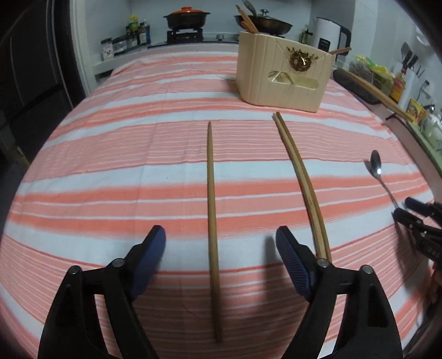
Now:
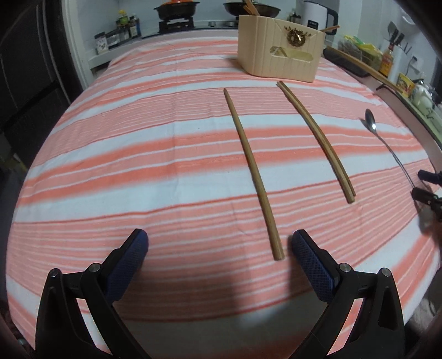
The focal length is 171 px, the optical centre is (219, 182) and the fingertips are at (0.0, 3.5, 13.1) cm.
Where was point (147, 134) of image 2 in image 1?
[116, 176]
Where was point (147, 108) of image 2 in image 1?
[125, 141]
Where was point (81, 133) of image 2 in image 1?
[65, 158]
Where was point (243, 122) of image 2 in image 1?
[217, 172]
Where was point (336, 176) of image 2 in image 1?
[315, 250]
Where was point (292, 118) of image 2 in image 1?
[280, 166]
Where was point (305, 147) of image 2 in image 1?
[286, 210]
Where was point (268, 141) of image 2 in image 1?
[240, 202]
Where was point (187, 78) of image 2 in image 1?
[175, 103]
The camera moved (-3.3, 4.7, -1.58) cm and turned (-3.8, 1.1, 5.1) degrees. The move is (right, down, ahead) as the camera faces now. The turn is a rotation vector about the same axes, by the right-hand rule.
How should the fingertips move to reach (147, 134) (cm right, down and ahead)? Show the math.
Match in image 1: (116, 176)
Lens distortion: too large to triangulate
Depth ≈ 17.2 cm
Right of the camera ≈ -8.0 cm
Down from the camera ≈ -5.4 cm
From the fingertips = (right, down, depth) - fingertips = (-8.0, -5.4, 17.2) - (0.0, 3.5, 13.1) = (-8.0, -8.9, 4.1) cm
Would the fingertips close on that exact spot? no
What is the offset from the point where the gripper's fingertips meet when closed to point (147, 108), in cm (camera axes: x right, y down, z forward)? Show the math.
Match in image 1: (125, 141)
Lens distortion: too large to triangulate
Depth ≈ 20.3 cm
Right of the camera ≈ -9.9 cm
Down from the camera ≈ -10.1 cm
From the fingertips = (right, down, depth) - fingertips = (-9.9, -10.1, 20.3) - (0.0, 3.5, 13.1) = (-9.9, -13.6, 7.2) cm
Would the fingertips close on that exact spot? no
